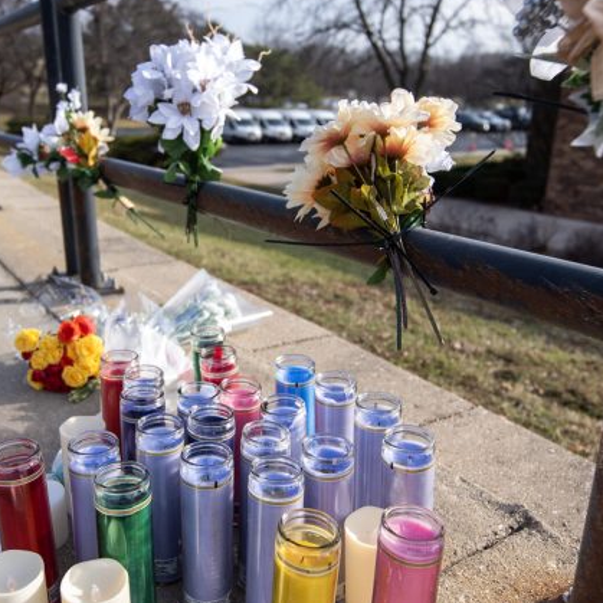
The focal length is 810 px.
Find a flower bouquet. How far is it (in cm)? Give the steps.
Position in the image: (190, 105)
Edges: (193, 242), (197, 41)
Size in pixels = sqrt((197 - 193)^2 + (242 - 41)^2) = 201 px
True size: about 30.1 cm
Distance = focal length * true size / size in pixels = 810 * 30.1 / 201 = 121.3 cm
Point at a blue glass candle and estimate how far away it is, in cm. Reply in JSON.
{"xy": [207, 531], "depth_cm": 86.7}
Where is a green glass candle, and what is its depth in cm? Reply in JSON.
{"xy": [128, 541], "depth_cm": 84.6}
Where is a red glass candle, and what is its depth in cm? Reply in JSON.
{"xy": [23, 505], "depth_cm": 91.3}
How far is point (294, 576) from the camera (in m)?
0.77
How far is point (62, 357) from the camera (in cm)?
144.6
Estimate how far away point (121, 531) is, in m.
0.84
